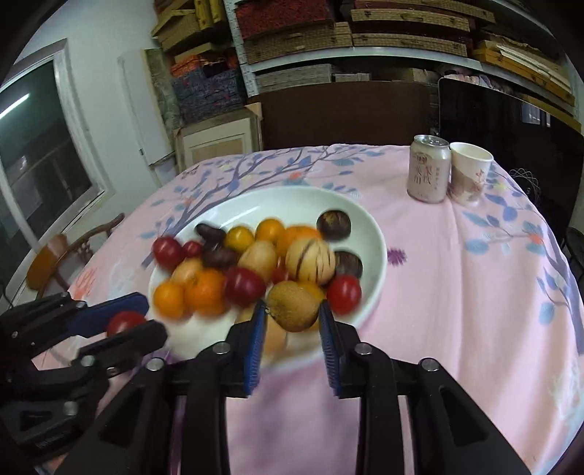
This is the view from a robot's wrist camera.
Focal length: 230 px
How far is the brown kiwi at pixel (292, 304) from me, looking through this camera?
About 140 mm
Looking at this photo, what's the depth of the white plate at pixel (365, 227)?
About 230 mm
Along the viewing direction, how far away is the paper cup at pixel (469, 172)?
About 230 mm
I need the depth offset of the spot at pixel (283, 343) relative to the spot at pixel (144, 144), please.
About -916 mm
